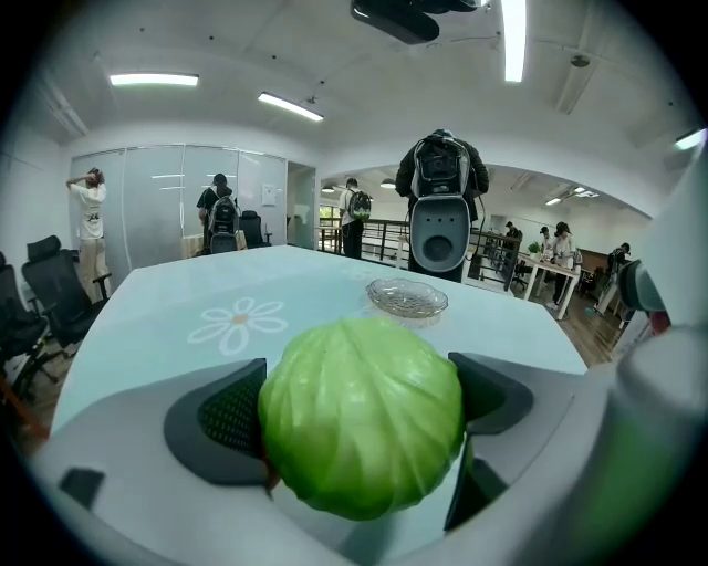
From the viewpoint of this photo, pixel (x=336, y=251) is 145.2 in away.
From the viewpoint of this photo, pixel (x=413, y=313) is 10.8 in away.
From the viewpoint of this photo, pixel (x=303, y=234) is 167.2 in away.
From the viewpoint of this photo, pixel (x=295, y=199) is 159.6 in away.
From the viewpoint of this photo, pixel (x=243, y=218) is 99.8 in away.
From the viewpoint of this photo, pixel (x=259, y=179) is 105.1 in away.
